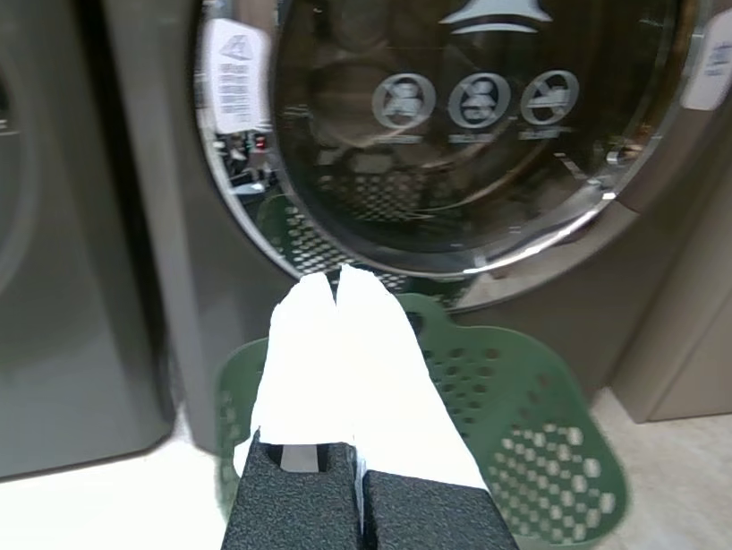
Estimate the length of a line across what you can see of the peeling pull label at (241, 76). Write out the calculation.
Physical span ≈ 5.5 cm
Edges: (205, 76), (267, 76)
Span in pixels = 267 - 205 = 62 px
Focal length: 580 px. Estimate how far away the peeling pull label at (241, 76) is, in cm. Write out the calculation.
Depth = focal length · physical span / span in pixels = 580 · 5.5 / 62 = 51.5 cm
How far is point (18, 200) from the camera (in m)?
0.617
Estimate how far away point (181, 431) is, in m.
0.943
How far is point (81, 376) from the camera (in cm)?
76.9
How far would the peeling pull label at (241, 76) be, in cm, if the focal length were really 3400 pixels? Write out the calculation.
Depth = focal length · physical span / span in pixels = 3400 · 5.5 / 62 = 301.6 cm
